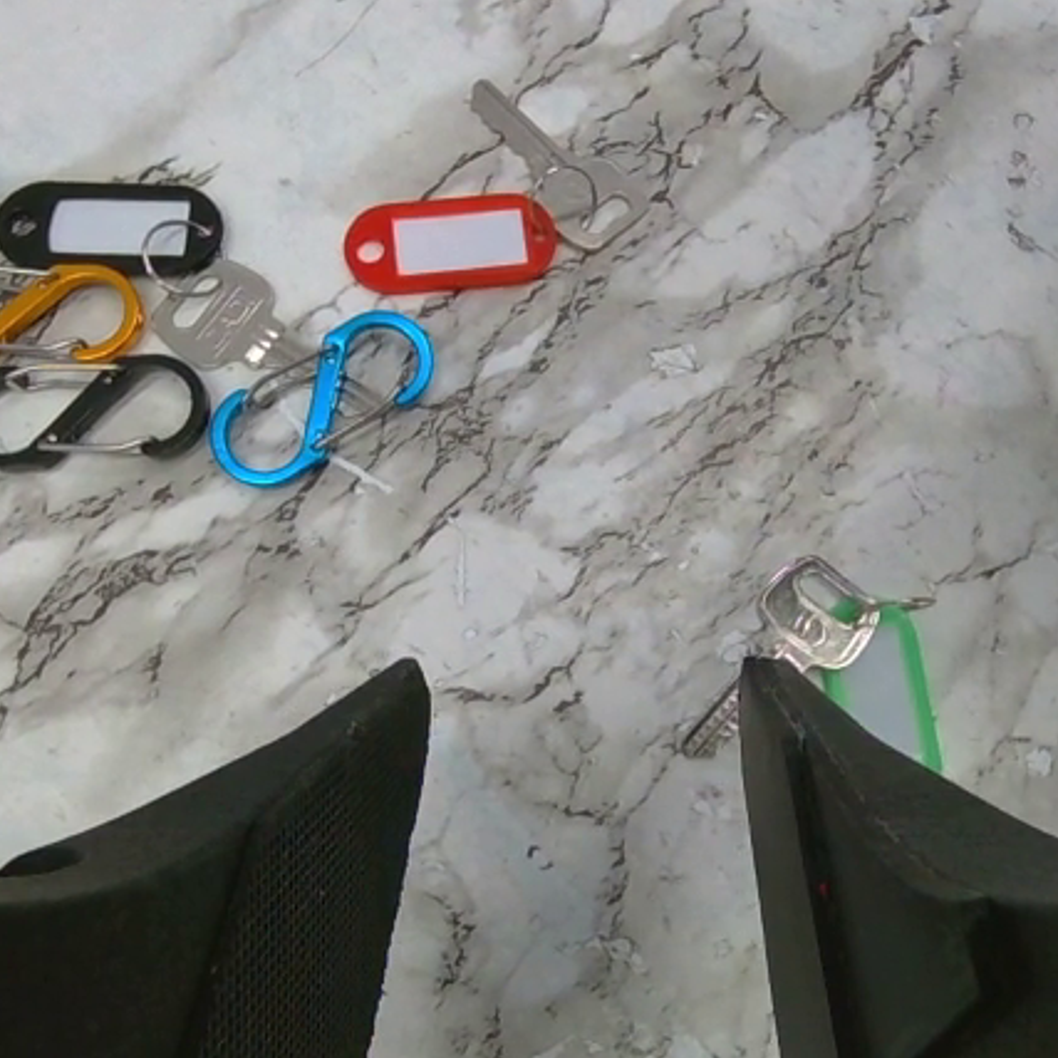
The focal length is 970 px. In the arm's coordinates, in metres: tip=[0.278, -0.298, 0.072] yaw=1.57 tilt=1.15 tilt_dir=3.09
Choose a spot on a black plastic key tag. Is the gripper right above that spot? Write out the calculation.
Black plastic key tag: pixel (90, 214)
Where the gripper would land: (561, 723)
Offset right in the image ≈ -0.108 m
Offset up in the image ≈ 0.110 m
Image right, in the arm's axes = (cos(yaw), sin(yaw)) = (cos(1.57), sin(1.57)) = (0.001, 1.000)
Image up, in the arm's axes = (-sin(yaw), cos(yaw)) = (-1.000, 0.001)
Move = offset right × image right + offset up × image up = -0.108 × (0.001, 1.000) + 0.110 × (-1.000, 0.001) = (-0.110, -0.108) m
Target = tip + move = (0.278, -0.298) + (-0.110, -0.108) = (0.168, -0.406) m
Length of the move = √((-0.110)² + (-0.108)²) = 0.154 m
Lined up (within 0.02 m)? 0.154 ≥ 0.02, so no
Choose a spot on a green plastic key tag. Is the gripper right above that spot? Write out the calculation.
Green plastic key tag: pixel (893, 677)
Where the gripper would land: (561, 723)
Offset right in the image ≈ 0.073 m
Offset up in the image ≈ 0.010 m
Image right, in the arm's axes = (cos(yaw), sin(yaw)) = (cos(1.57), sin(1.57)) = (0.001, 1.000)
Image up, in the arm's axes = (-sin(yaw), cos(yaw)) = (-1.000, 0.001)
Move = offset right × image right + offset up × image up = 0.073 × (0.001, 1.000) + 0.010 × (-1.000, 0.001) = (-0.010, 0.073) m
Target = tip + move = (0.278, -0.298) + (-0.010, 0.073) = (0.268, -0.225) m
Length of the move = √((-0.010)² + 0.073²) = 0.074 m
Lined up (within 0.02 m)? 0.074 ≥ 0.02, so no
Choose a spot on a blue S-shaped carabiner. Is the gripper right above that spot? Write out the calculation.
Blue S-shaped carabiner: pixel (328, 397)
Where the gripper would land: (561, 723)
Offset right in the image ≈ -0.052 m
Offset up in the image ≈ 0.067 m
Image right, in the arm's axes = (cos(yaw), sin(yaw)) = (cos(1.57), sin(1.57)) = (0.001, 1.000)
Image up, in the arm's axes = (-sin(yaw), cos(yaw)) = (-1.000, 0.001)
Move = offset right × image right + offset up × image up = -0.052 × (0.001, 1.000) + 0.067 × (-1.000, 0.001) = (-0.067, -0.052) m
Target = tip + move = (0.278, -0.298) + (-0.067, -0.052) = (0.211, -0.350) m
Length of the move = √((-0.067)² + (-0.052)²) = 0.085 m
Lined up (within 0.02 m)? 0.085 ≥ 0.02, so no
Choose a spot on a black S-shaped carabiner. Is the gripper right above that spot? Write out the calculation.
Black S-shaped carabiner: pixel (80, 405)
Where the gripper would land: (561, 723)
Offset right in the image ≈ -0.103 m
Offset up in the image ≈ 0.064 m
Image right, in the arm's axes = (cos(yaw), sin(yaw)) = (cos(1.57), sin(1.57)) = (0.001, 1.000)
Image up, in the arm's axes = (-sin(yaw), cos(yaw)) = (-1.000, 0.001)
Move = offset right × image right + offset up × image up = -0.103 × (0.001, 1.000) + 0.064 × (-1.000, 0.001) = (-0.064, -0.103) m
Target = tip + move = (0.278, -0.298) + (-0.064, -0.103) = (0.214, -0.401) m
Length of the move = √((-0.064)² + (-0.103)²) = 0.121 m
Lined up (within 0.02 m)? 0.121 ≥ 0.02, so no
